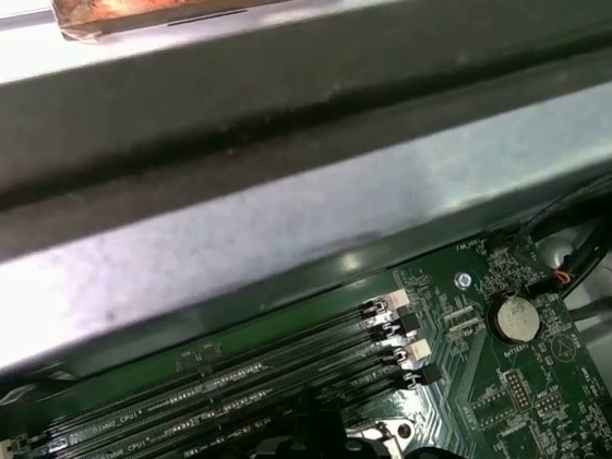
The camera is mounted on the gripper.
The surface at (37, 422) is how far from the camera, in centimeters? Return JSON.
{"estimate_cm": 15.0}
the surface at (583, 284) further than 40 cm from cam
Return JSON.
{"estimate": false}
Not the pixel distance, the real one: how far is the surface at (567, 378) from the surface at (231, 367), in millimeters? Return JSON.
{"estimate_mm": 149}
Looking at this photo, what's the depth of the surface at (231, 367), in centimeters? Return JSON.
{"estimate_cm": 16.7}
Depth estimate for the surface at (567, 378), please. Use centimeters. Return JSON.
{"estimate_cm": 19.3}
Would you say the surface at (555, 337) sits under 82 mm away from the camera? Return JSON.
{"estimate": false}
